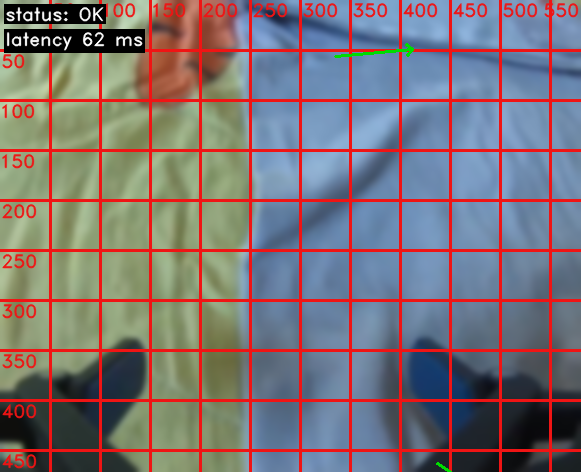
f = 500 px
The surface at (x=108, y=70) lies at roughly 272 mm from the camera.
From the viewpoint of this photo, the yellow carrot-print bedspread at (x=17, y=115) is 239 mm away.
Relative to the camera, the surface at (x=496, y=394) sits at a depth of 86 mm.
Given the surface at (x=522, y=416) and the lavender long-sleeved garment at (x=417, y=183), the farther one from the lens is the lavender long-sleeved garment at (x=417, y=183).
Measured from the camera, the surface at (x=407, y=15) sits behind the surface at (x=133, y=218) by 139 mm.
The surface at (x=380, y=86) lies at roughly 298 mm from the camera.
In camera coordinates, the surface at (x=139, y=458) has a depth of 158 mm.
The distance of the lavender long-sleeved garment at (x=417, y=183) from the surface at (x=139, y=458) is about 182 mm.
